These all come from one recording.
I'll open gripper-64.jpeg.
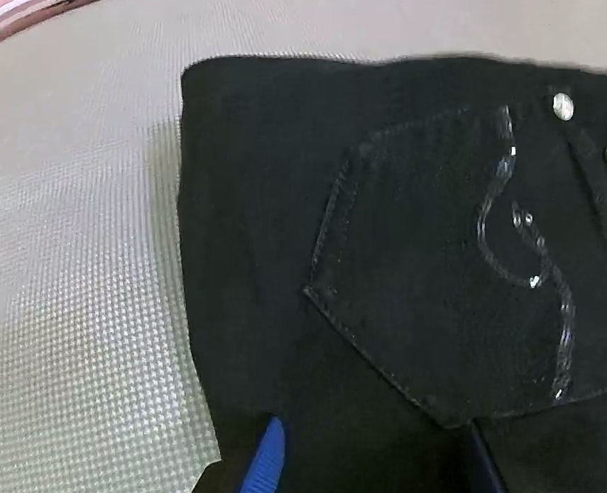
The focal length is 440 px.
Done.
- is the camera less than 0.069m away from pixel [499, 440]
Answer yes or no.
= No
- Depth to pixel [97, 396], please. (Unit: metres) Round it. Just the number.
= 0.15
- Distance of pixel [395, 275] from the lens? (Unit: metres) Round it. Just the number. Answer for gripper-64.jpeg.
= 0.15
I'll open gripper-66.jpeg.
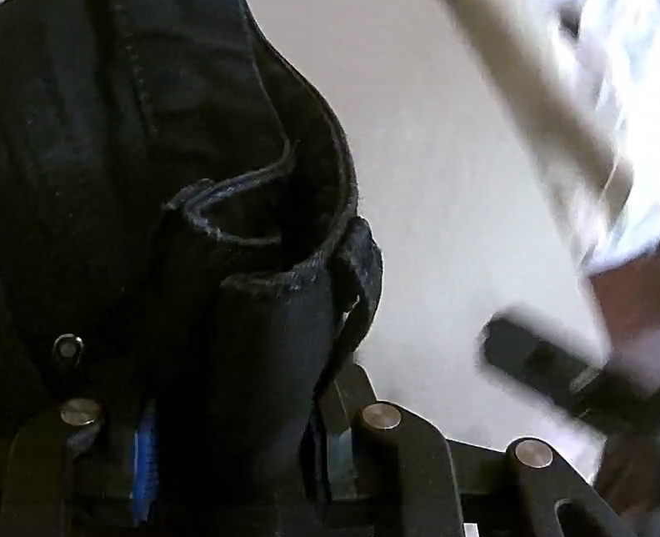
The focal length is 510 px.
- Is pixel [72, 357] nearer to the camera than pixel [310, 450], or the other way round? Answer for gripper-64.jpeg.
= pixel [310, 450]
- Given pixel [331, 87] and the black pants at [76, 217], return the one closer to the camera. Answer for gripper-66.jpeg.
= black pants at [76, 217]
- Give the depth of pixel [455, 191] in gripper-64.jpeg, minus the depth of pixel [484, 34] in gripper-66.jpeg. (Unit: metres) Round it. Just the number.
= -0.53
